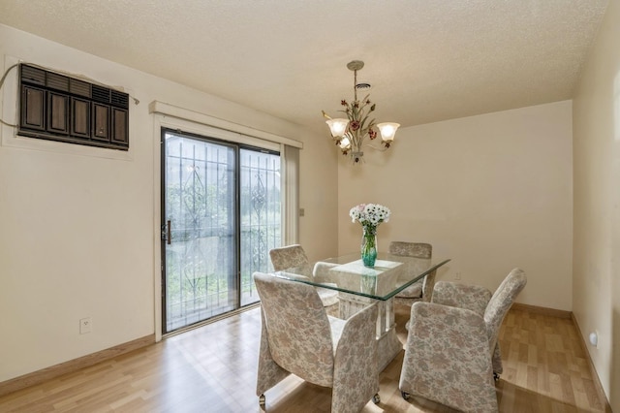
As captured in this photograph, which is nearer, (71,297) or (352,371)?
(352,371)

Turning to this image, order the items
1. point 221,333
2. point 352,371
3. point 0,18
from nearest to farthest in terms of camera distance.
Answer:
1. point 352,371
2. point 0,18
3. point 221,333

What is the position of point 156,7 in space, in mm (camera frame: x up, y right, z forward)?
(1258, -970, 1868)

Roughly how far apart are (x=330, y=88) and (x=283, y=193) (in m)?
1.64

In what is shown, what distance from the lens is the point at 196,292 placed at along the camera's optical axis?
325cm

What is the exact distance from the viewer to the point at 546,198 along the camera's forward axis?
362cm

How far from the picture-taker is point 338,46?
2.29m

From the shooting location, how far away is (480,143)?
4.02 meters

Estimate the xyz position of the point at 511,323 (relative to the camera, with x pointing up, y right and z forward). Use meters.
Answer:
(-1.32, 2.28, 3.35)

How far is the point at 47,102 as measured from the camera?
2223mm

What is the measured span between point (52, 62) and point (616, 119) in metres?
3.90

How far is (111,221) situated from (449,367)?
2.84m

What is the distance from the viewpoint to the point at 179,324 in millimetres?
3115

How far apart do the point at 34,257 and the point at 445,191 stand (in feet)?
15.0

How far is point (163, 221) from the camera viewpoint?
9.75 feet

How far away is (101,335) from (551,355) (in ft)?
12.9

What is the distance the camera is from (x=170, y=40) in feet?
7.30

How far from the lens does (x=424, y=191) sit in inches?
176

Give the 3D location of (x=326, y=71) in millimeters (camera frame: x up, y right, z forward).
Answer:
(1238, 155, 2709)

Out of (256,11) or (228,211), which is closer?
(256,11)

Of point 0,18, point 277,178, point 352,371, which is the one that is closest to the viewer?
point 352,371

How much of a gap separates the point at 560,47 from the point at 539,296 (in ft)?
9.36

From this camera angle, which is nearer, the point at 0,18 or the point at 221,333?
the point at 0,18
